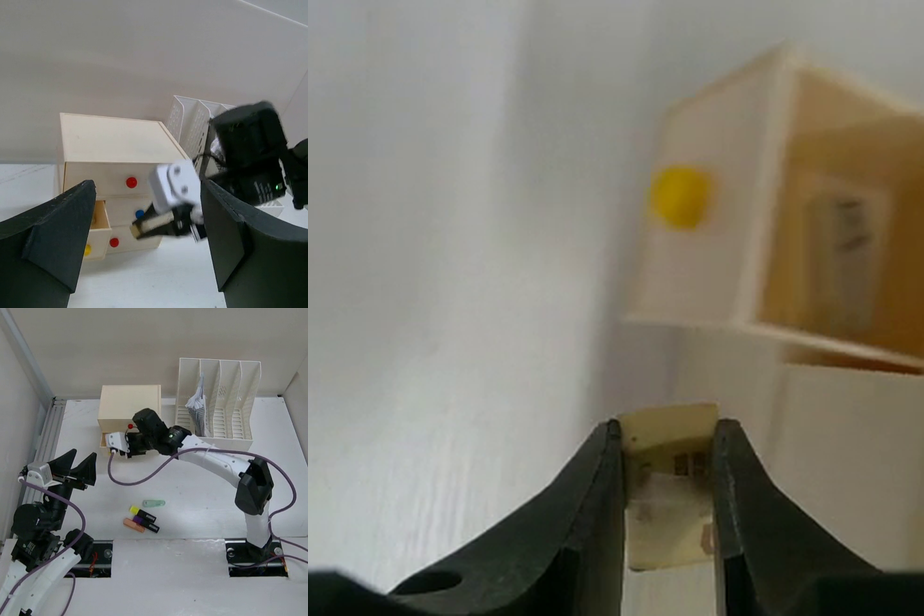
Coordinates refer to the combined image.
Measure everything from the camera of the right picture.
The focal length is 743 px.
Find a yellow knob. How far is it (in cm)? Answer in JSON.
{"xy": [679, 195], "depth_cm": 21.0}
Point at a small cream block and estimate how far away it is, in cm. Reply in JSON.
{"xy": [672, 482], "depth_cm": 13.9}
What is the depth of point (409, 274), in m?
0.293
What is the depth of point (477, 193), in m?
0.305
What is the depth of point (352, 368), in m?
0.284
